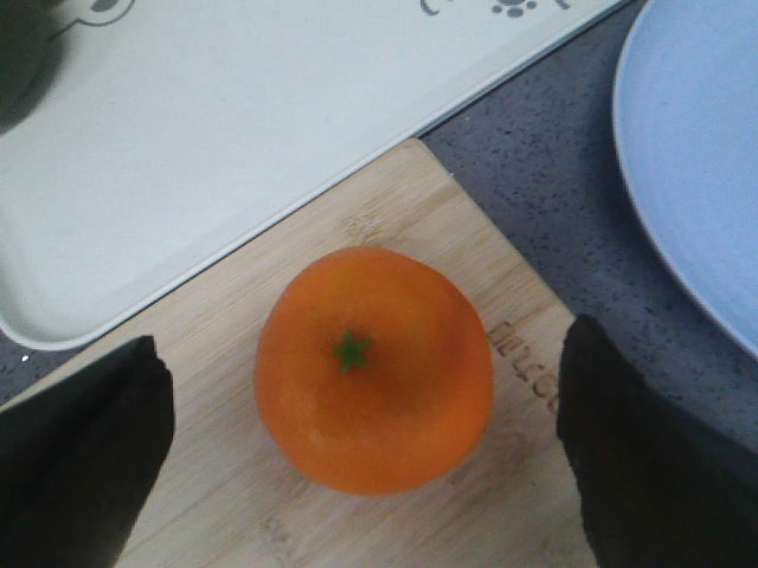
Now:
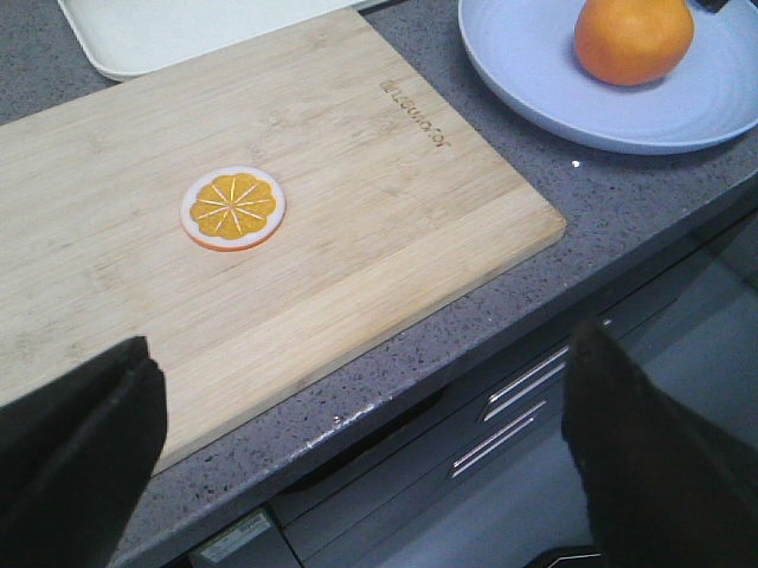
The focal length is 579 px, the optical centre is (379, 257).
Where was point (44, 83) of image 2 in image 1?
out of view
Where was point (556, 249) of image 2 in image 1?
out of view
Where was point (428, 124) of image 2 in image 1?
hidden
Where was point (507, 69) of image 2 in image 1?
[721, 256]
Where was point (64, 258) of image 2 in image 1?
out of view
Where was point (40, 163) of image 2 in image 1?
out of view
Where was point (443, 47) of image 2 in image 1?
[585, 191]
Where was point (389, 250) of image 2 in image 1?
out of view
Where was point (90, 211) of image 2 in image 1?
out of view
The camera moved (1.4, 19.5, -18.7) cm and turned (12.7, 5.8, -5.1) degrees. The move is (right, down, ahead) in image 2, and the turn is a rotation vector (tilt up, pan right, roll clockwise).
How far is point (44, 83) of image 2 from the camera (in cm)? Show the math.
Match in image 1: out of view, so can't triangulate
Depth by eye: about 40.1 cm
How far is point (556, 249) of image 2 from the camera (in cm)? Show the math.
Match in image 1: out of view, so can't triangulate
Depth by eye: about 34.2 cm
